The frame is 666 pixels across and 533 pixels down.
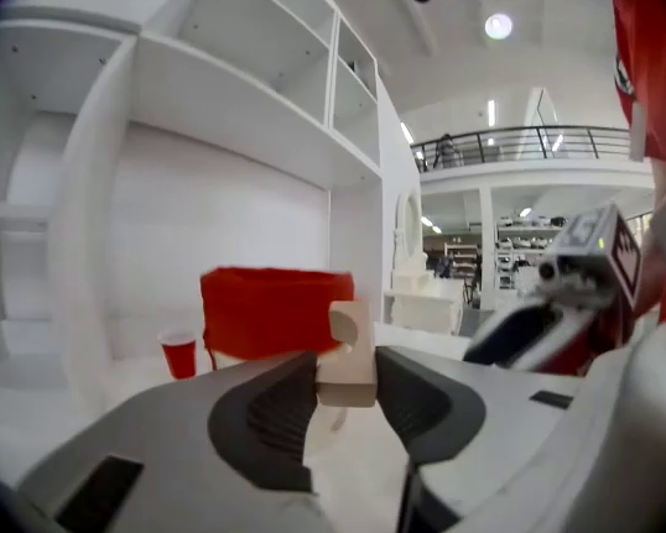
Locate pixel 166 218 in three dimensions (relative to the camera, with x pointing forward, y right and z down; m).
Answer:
(0.326, -0.371, -0.106)

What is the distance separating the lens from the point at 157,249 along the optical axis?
315 millimetres

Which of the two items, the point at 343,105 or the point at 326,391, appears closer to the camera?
the point at 326,391

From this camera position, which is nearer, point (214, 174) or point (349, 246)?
point (214, 174)

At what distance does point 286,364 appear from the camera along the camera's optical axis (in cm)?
8.5

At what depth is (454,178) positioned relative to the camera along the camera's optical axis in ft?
7.554

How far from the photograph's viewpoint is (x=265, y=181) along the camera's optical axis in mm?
530

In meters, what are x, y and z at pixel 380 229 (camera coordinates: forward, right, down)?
(0.625, 0.164, -0.128)

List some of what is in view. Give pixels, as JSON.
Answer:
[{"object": "beige wooden block", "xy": [349, 336]}]

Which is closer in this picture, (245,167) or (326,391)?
(326,391)

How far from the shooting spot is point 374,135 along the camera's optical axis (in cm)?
60.1

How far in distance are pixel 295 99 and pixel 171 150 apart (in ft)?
1.196

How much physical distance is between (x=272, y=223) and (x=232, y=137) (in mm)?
279

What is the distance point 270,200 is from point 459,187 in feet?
9.294

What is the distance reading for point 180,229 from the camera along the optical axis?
0.353m

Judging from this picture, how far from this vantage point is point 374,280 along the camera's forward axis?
0.644m

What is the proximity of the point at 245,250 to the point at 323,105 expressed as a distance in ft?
1.423

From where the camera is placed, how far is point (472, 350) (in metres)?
0.146
